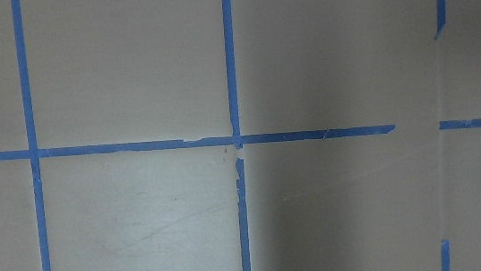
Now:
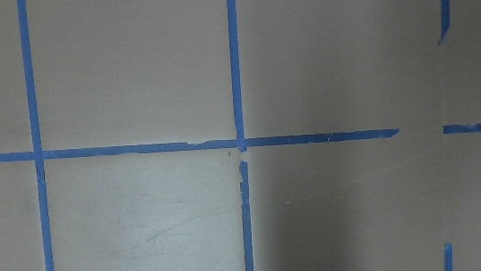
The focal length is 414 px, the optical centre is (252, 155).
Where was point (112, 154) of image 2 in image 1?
[108, 152]
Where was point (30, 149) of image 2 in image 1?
[26, 147]
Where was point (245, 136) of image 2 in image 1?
[241, 134]
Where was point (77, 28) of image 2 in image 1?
[71, 25]
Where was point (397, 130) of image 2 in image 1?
[393, 126]
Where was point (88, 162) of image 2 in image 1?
[83, 161]
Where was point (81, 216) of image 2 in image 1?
[78, 215]
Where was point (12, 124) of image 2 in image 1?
[7, 122]
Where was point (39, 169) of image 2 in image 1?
[35, 167]
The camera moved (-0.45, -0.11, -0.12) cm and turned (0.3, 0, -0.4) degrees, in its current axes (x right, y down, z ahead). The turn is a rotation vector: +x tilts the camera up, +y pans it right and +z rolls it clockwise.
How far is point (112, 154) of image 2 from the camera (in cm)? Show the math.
Same point in image 1: (108, 152)
Lens distortion: small
With the camera's turn undone = (108, 152) rotated by (-0.3, 0, 0.4) degrees = (108, 153)
Parallax in x = 108 - 112 = -4 px, too small to triangulate
Estimated depth ≈ 48.9 cm
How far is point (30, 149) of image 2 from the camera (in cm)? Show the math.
Same point in image 1: (26, 147)
Lens distortion: small
With the camera's turn undone = (26, 147) rotated by (-0.3, 0, 0.4) degrees = (26, 148)
Parallax in x = 26 - 30 = -4 px, too small to triangulate
Estimated depth ≈ 48.8 cm
